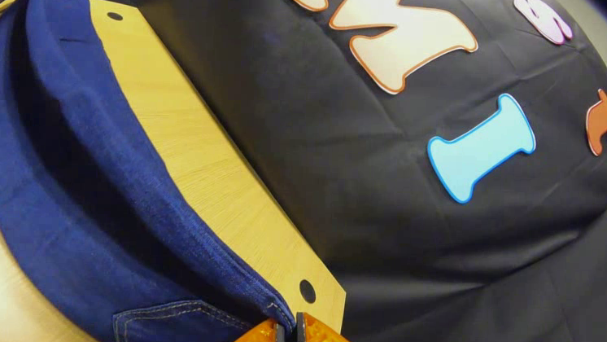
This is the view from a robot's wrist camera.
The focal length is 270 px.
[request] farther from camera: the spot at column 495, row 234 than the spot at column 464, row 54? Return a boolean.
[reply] true
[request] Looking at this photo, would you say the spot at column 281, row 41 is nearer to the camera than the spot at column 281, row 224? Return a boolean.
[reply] true
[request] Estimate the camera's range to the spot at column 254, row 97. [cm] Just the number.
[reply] 50.6
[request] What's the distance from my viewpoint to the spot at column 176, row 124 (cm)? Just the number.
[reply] 42.0
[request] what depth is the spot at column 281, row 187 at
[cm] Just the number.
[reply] 56.7
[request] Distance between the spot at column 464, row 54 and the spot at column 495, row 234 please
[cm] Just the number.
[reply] 49.3
